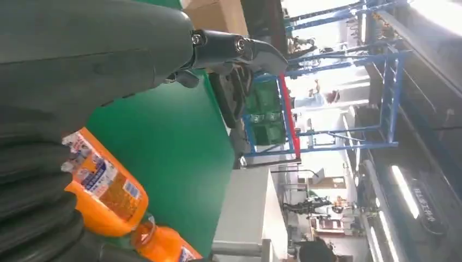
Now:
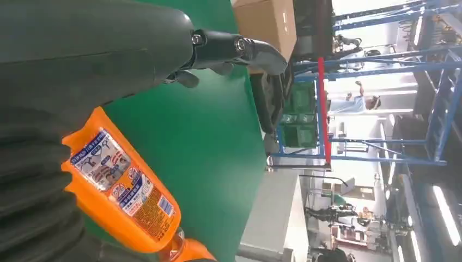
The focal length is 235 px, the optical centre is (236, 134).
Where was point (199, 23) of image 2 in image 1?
hidden
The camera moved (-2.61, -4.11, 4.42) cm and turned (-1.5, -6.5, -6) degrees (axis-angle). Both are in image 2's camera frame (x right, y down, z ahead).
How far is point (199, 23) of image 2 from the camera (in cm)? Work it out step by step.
Match in image 1: hidden, so can't triangulate
Estimated depth ~ 51.4 cm
